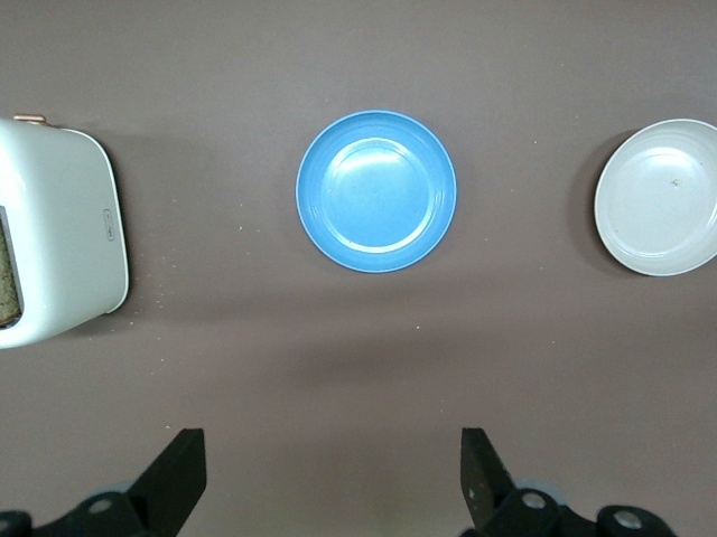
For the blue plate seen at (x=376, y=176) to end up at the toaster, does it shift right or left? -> left
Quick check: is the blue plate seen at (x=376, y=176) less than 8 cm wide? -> no
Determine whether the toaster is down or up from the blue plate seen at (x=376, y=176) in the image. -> down
